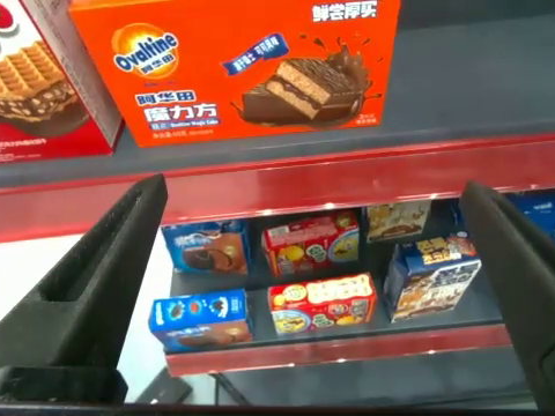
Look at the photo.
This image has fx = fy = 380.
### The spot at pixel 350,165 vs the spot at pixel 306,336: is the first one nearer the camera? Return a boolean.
True

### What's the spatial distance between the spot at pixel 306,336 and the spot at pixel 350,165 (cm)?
About 39.6 cm

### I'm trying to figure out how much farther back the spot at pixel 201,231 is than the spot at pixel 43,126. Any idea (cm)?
About 32.9 cm

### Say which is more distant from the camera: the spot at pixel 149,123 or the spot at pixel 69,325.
The spot at pixel 149,123

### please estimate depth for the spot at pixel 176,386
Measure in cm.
About 104.2 cm

